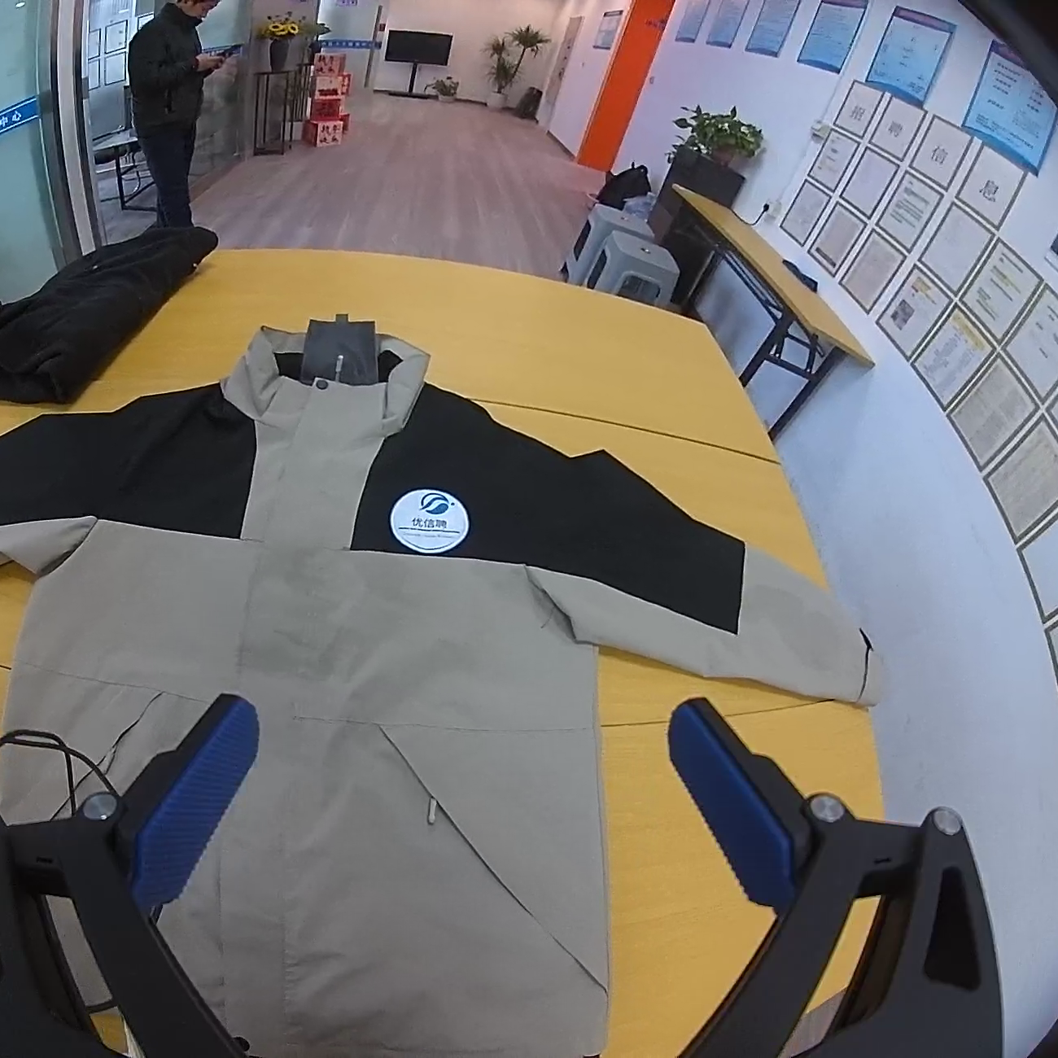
the round white logo at pixel (x=430, y=522) breadth: 0.077 m.
